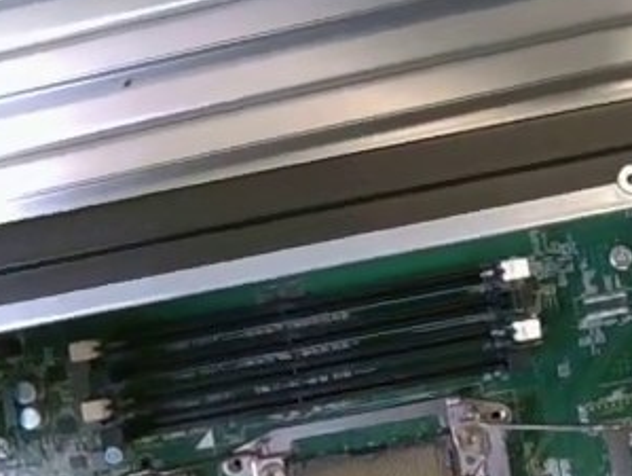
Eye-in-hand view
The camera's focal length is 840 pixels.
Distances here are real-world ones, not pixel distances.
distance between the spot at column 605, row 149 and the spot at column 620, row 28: 19.9 centimeters
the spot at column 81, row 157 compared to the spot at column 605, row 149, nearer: the spot at column 605, row 149
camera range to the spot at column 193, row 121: 33.0 centimeters
